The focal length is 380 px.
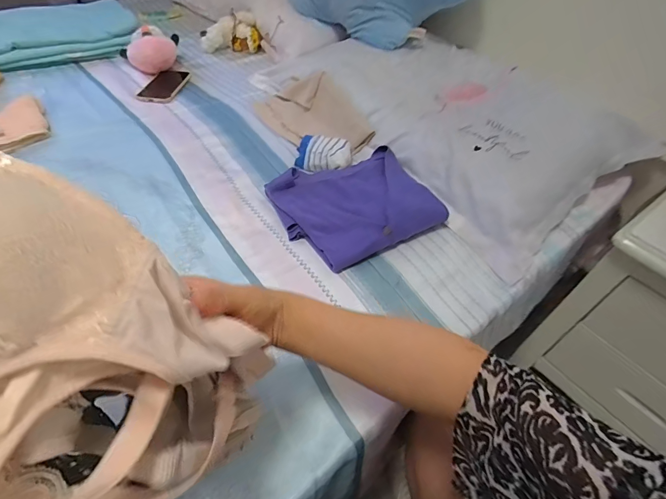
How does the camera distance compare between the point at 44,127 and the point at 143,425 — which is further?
the point at 44,127

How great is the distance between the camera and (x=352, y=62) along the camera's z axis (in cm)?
87.9

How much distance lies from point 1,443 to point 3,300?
0.068m

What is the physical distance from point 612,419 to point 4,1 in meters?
2.728

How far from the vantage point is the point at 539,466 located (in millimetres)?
269

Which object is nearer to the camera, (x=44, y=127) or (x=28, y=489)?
(x=28, y=489)

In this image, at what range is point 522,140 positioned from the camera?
2.097 feet

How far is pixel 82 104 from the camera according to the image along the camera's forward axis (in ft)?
2.556

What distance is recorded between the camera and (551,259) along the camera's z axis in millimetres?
653

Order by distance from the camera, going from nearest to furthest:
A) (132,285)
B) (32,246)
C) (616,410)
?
(32,246) < (132,285) < (616,410)

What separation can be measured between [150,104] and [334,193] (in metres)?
0.496

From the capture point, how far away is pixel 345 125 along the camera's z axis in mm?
769

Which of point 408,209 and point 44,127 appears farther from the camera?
point 44,127

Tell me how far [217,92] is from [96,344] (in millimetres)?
813

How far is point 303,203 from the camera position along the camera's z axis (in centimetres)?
60.7

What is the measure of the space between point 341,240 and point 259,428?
0.278 meters

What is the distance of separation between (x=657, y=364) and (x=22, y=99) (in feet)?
4.283

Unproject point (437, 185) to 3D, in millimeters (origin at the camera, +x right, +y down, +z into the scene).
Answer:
(180, -111, 670)

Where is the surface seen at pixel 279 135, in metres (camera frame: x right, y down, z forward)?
(-0.110, -0.235, 0.781)

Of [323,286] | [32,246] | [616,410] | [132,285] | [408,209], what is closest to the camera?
[32,246]

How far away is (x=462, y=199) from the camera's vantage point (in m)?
0.638

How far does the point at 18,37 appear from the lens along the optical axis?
86.1 centimetres

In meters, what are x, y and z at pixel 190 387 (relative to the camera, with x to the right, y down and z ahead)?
(-0.107, 0.103, 0.281)
